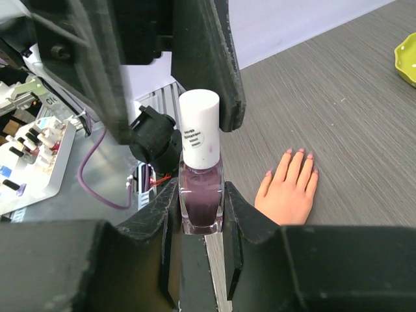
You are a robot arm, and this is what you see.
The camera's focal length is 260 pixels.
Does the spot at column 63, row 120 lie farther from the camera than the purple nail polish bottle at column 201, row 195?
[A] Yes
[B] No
[A]
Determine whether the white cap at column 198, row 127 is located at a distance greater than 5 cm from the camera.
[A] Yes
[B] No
[A]
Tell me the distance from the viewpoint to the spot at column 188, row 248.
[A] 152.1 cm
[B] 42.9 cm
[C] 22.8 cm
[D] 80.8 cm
[B]
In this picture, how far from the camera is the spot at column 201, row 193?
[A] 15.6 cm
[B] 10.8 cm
[B]
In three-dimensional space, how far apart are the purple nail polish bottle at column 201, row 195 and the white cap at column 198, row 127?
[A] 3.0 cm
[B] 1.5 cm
[A]
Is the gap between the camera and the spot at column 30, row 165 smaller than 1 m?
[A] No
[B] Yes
[B]
